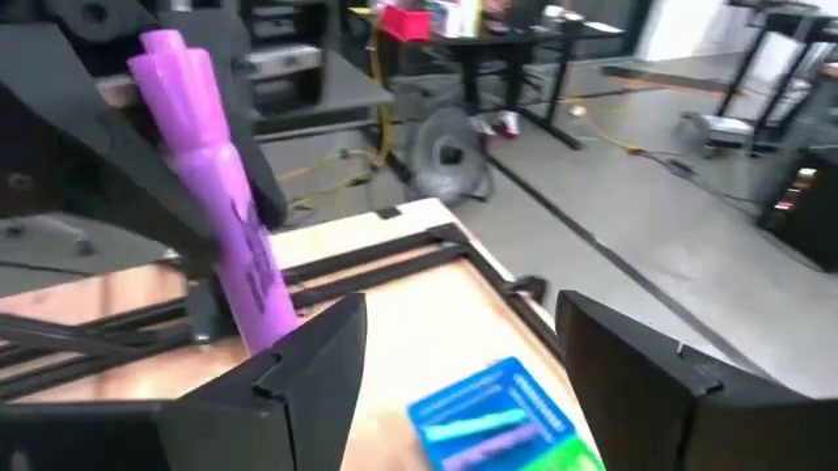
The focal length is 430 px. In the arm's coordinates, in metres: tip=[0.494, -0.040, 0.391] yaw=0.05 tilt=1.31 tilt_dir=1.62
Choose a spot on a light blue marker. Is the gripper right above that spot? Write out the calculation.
Light blue marker: pixel (473, 428)
Spot straight below the gripper: below the picture
Error right in the picture: about 0.050 m
Error up in the picture: about 0.191 m
Picture right, in the arm's axes = (cos(yaw), sin(yaw)) = (cos(0.05), sin(0.05)) = (0.999, 0.050)
Picture up, in the arm's axes = (-sin(yaw), cos(yaw)) = (-0.050, 0.999)
Move = error right * picture right + error up * picture up = 0.050 * (0.999, 0.050) + 0.191 * (-0.050, 0.999) = (0.040, 0.193) m
New position = tip + move = (0.494, -0.040) + (0.040, 0.193) = (0.534, 0.153) m
Length of the move = sqrt(0.040^2 + 0.193^2) = 0.197 m
Lined up (within 0.02 m)? 0.197 >= 0.02, so no
